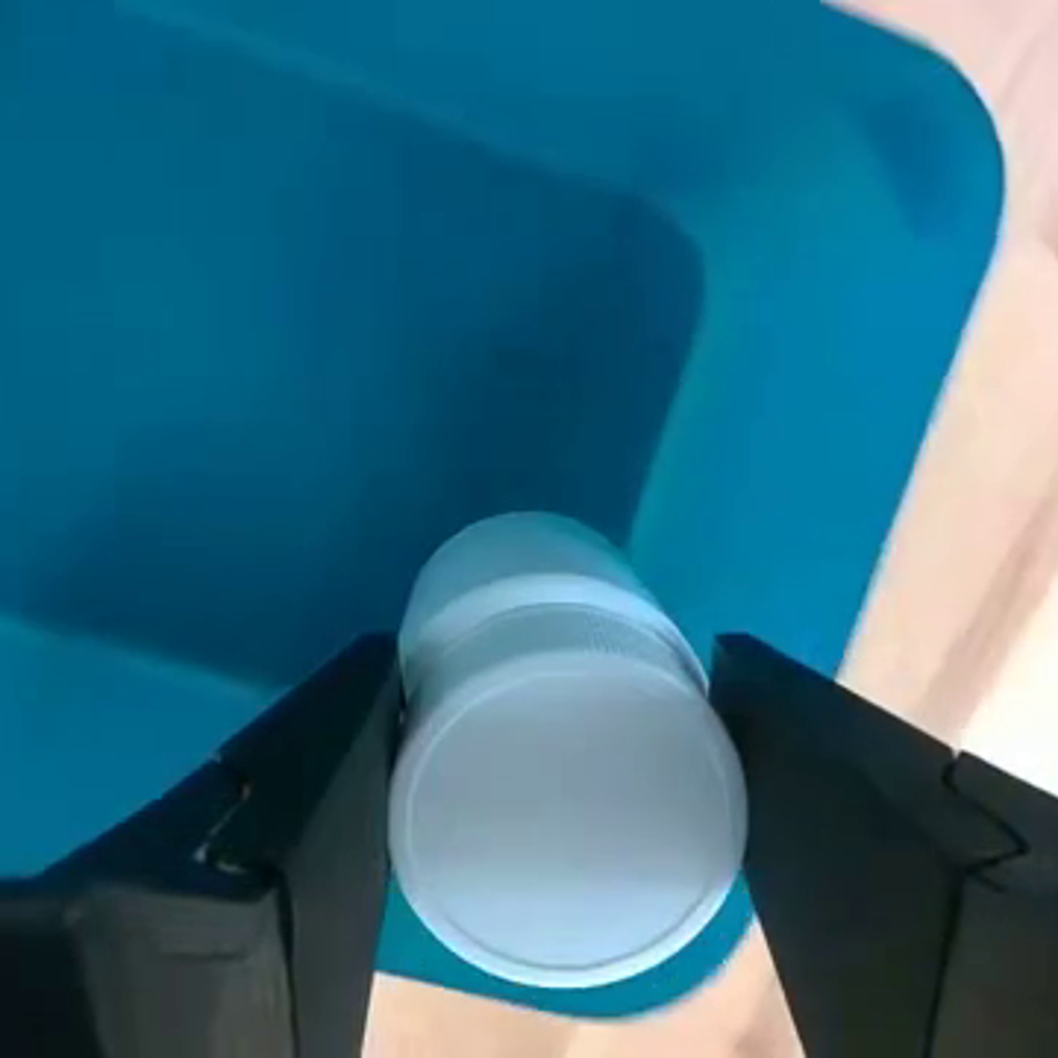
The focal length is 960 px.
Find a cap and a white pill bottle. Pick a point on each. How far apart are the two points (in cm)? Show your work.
Cap: at (551, 624), depth ≈ 9.5 cm
White pill bottle: at (562, 780), depth ≈ 9.0 cm
Gap across the image ≈ 1.4 cm
Depth gap = 9.5 − 9.0 = 0.5 cm
Straight-line distance = √(gap across the image² + depth gap²) = √(1.4² + 0.5²) = 1.5 cm
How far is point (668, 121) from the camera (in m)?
0.144
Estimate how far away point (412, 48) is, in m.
0.153
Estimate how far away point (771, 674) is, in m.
0.094
